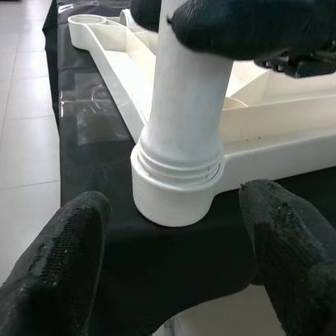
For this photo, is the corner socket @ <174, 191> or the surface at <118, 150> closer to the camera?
Going with the corner socket @ <174, 191>.
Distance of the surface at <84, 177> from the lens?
Approximately 9.2 inches.
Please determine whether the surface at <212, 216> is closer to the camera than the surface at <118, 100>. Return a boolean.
True
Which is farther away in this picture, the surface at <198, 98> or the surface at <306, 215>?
It's the surface at <198, 98>.
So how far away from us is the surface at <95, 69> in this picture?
15.8 inches.
